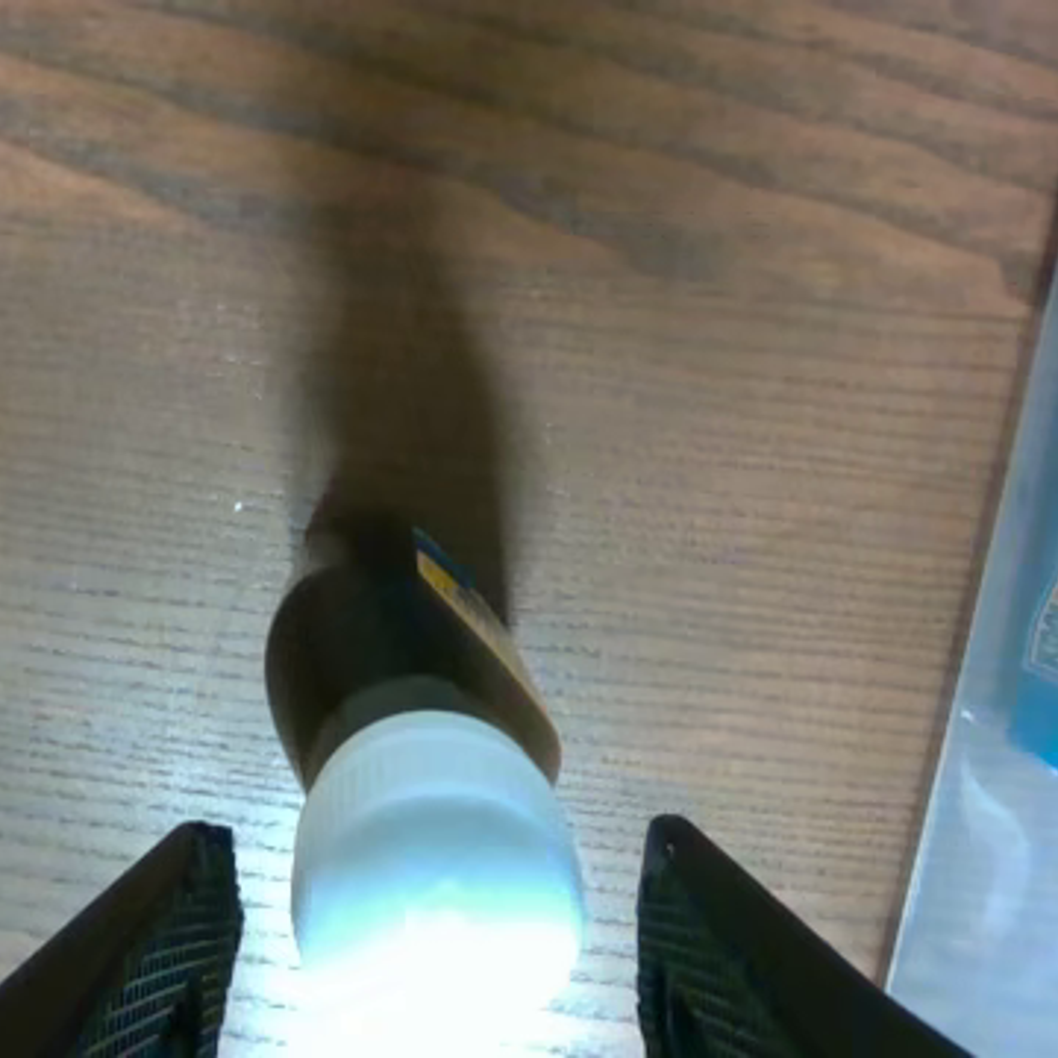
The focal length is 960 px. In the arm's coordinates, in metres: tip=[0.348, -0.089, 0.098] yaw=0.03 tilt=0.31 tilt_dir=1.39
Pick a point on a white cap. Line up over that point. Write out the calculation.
White cap: at (436, 850)
Spot straight below the gripper: (403, 868)
Error right in the image ≈ 0.003 m
Error up in the image ≈ 0.004 m
Image right, in the arm's axes = (cos(yaw), sin(yaw)) = (cos(0.03), sin(0.03)) = (1.000, 0.030)
Image up, in the arm's axes = (-sin(yaw), cos(yaw)) = (-0.030, 1.000)
Move = error right * image right + error up * image up = 0.003 * (1.000, 0.030) + 0.004 * (-0.030, 1.000) = (0.003, 0.004) m
Target = tip + move = (0.348, -0.089) + (0.003, 0.004) = (0.351, -0.085) m
Length of the move = sqrt(0.003^2 + 0.004^2) = 0.005 m
Lined up before moving (within 0.02 m)? 0.005 < 0.02, so yes
